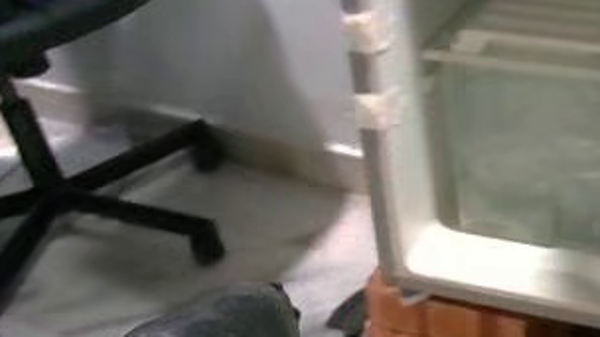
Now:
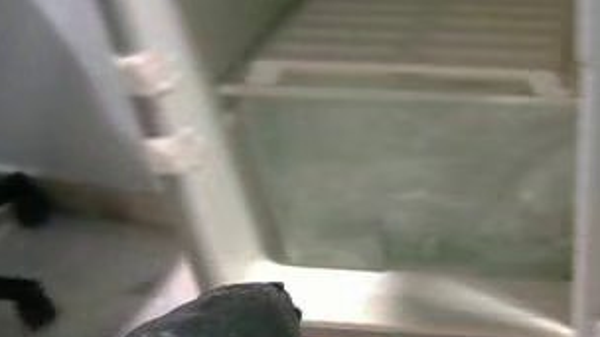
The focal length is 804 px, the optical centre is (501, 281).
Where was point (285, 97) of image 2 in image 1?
[483, 68]
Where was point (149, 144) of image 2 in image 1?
[359, 99]
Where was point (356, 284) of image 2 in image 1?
[524, 256]
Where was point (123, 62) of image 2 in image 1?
[349, 19]
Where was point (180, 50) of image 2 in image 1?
[398, 13]
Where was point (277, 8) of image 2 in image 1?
out of view
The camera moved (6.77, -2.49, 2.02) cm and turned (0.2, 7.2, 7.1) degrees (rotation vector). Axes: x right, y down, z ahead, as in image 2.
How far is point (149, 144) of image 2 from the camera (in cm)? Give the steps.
Same point in image 1: (359, 99)
Lens distortion: small
With the camera's turn undone = (359, 99) rotated by (-0.2, -7.2, -7.1) degrees = (230, 122)
Shift in x = 230 - 149 = 81 px
Pixels from centre = 230 - 501 = -271 px
Depth = (focal length * move right - pixels from centre * move ahead) / shift = (804 * 6.77 - (-271) * 2.02) / 81 = (5443.08 - (-547.42)) / 81 = 5990.5 / 81 = 74.0 cm
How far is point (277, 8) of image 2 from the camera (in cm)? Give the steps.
Same point in image 1: out of view, so can't triangulate
Estimated depth ≈ 87.5 cm
